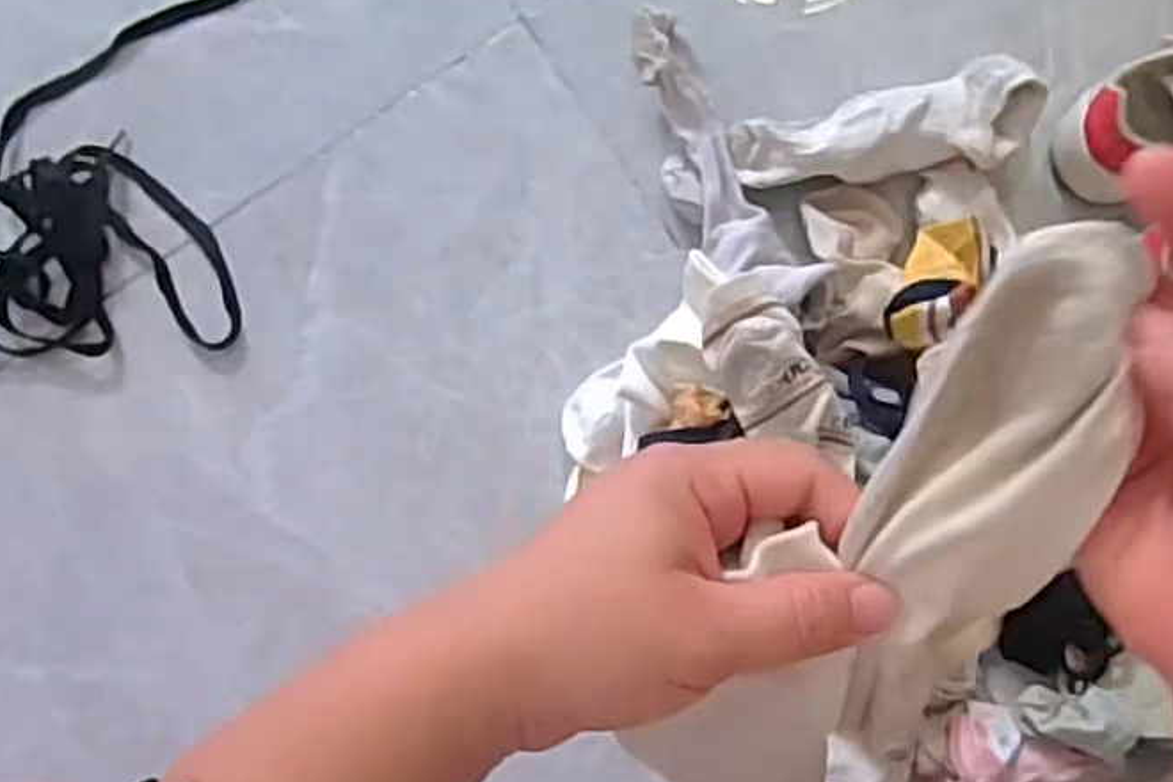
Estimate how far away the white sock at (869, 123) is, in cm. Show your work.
Opposite edges: (738, 175), (1047, 95)
Physical size ~ 20.0 cm
Size in pixels = sqrt((1047 - 738)**2 + (175 - 95)**2) = 319 px
Focal length ~ 1070 px
Depth = focal length * physical size / size in pixels = 1070 * 20.0 / 319 = 67.1 cm
